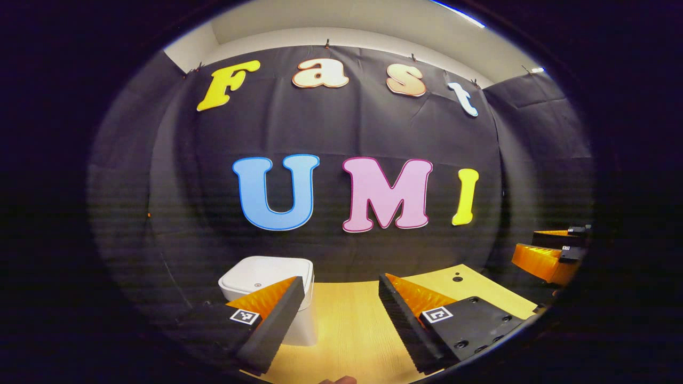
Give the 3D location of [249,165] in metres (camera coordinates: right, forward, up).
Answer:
(-0.348, 0.566, 0.134)

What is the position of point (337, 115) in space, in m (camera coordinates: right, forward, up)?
(-0.018, 0.582, 0.349)

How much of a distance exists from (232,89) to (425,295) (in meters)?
0.949

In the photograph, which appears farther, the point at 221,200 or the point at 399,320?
the point at 221,200

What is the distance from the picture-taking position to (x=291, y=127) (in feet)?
1.883

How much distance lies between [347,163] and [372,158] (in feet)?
0.314

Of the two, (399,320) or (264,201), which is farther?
(264,201)

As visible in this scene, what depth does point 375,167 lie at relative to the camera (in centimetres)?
59.7

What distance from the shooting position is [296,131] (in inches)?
22.69

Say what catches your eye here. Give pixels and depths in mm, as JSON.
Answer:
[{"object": "desktop", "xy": [352, 320], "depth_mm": 450}, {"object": "garbage bin", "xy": [265, 273], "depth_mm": 340}]

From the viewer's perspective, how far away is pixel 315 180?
593 millimetres

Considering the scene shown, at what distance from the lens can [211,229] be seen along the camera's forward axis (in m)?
0.582

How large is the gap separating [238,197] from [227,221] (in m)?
0.134

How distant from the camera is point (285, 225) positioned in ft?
1.957

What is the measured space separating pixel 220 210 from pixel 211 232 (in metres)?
0.138

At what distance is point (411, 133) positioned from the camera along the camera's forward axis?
60.2 centimetres

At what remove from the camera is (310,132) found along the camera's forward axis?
1.903 feet
